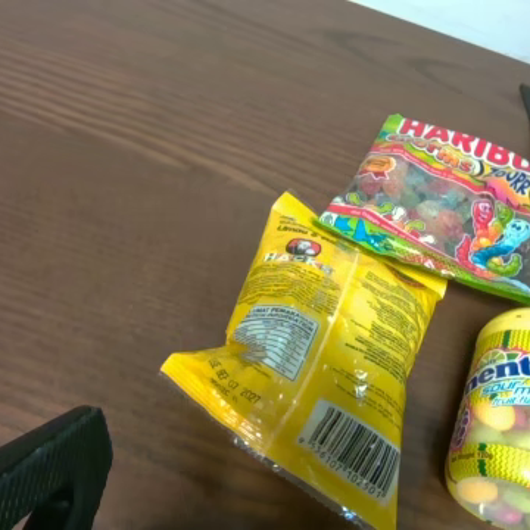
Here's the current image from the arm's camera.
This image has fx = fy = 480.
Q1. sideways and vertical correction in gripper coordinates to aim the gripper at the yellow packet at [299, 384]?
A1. left 0.4 in and down 2.1 in

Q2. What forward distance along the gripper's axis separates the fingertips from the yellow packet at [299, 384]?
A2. 3.1 in

